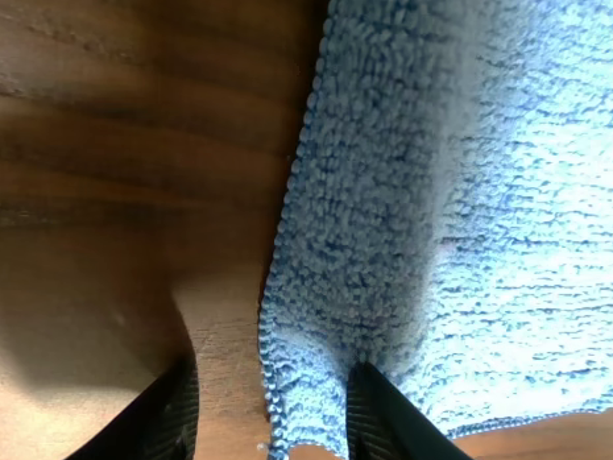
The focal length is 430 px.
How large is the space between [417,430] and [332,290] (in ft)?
0.11

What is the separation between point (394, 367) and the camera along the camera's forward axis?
107 mm

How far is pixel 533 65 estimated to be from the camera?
0.09m

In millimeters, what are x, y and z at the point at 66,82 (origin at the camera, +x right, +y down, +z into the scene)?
(-35, -21, 59)

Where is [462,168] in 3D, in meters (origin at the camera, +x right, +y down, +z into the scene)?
(0.032, -0.013, 0.093)

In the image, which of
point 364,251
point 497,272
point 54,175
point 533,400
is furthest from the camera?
point 533,400

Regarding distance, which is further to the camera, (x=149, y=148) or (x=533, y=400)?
(x=533, y=400)

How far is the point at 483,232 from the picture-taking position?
104mm

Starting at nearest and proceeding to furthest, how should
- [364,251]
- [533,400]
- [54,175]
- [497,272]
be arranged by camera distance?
[54,175] < [364,251] < [497,272] < [533,400]

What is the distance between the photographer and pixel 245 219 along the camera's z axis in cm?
8.1

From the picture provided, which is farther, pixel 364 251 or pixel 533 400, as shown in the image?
pixel 533 400

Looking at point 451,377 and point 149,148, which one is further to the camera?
point 451,377

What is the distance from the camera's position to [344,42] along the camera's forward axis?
7.1 cm

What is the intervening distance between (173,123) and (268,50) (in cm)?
1.9

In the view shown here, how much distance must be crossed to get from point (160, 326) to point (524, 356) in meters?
0.11

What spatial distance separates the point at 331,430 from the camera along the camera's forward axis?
0.356 ft

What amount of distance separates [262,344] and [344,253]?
0.03 m

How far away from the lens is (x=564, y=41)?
0.291 ft

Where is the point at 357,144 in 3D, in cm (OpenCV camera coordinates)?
(0.9, -1.6, 8.0)

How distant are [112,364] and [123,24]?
63mm

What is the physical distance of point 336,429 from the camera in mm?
109

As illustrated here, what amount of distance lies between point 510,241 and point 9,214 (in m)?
0.11

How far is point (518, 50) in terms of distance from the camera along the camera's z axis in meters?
0.09
